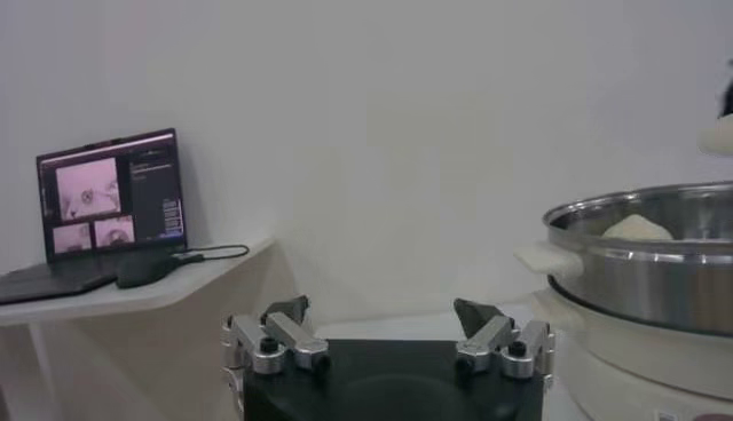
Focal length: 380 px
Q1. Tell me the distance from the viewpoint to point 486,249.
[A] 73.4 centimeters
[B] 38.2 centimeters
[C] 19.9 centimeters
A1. A

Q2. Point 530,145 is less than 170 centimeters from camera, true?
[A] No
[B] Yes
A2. B

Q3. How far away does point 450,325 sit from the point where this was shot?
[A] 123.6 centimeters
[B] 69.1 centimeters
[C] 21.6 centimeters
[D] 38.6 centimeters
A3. B

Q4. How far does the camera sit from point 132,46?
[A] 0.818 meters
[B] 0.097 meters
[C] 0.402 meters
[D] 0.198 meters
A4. A

